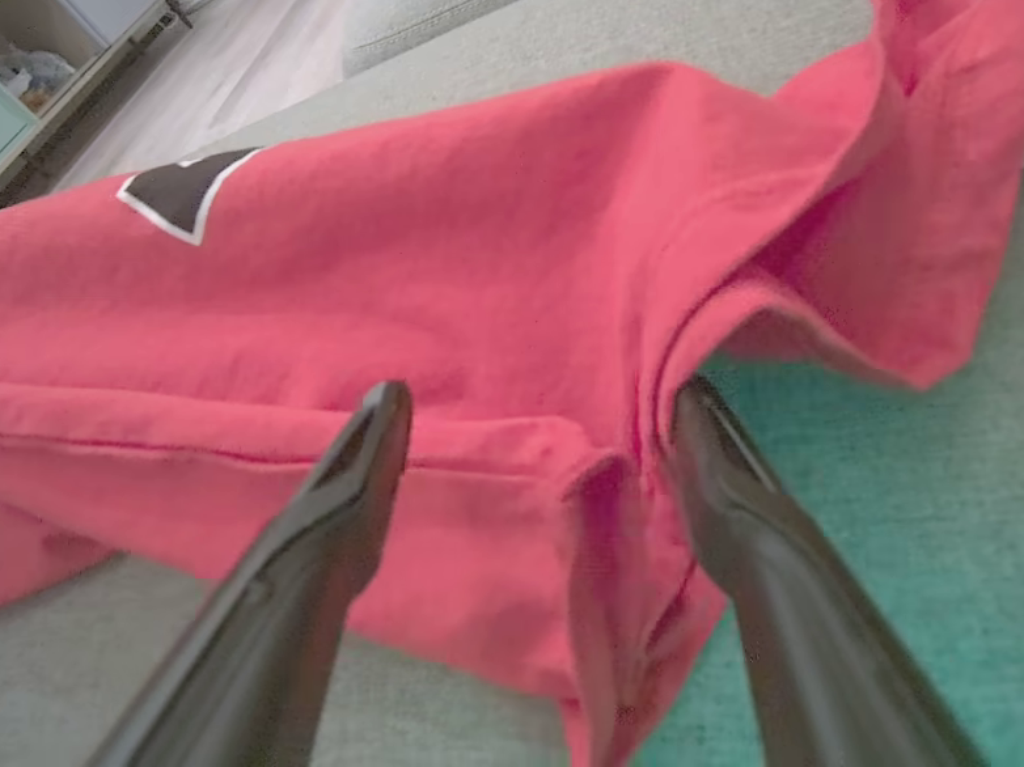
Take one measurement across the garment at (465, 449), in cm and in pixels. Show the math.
Physical size ≈ 12.8 cm
Edge pixels: (364, 127), (542, 693)
Apparent size = √((542 - 364)² + (693 - 127)²) = 593 px
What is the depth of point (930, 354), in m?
0.12
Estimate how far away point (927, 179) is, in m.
0.13
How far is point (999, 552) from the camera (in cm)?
10.6
